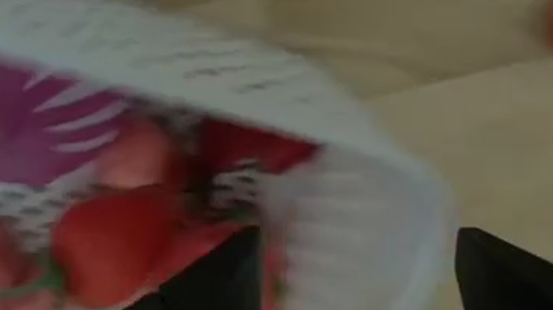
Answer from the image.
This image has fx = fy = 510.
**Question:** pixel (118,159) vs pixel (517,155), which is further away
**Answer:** pixel (517,155)

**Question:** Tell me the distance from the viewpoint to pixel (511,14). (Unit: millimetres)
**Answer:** 180

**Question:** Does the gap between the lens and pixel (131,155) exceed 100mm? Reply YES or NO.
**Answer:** YES.

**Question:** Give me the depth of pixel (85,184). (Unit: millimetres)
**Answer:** 191

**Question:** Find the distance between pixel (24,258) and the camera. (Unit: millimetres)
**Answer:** 197

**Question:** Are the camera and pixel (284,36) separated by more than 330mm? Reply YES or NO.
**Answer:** NO.

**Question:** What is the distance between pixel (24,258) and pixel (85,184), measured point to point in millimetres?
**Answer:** 38

